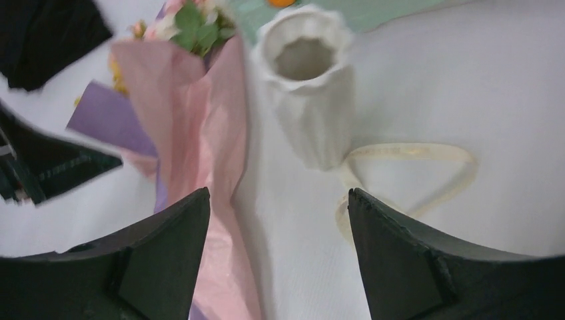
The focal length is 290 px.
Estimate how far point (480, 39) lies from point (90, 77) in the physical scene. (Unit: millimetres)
678
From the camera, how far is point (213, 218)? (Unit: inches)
14.0
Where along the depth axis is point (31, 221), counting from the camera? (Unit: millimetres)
500
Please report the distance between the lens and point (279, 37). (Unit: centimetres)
22.5
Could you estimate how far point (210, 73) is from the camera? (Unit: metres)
0.399
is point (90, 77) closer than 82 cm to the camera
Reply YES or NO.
YES
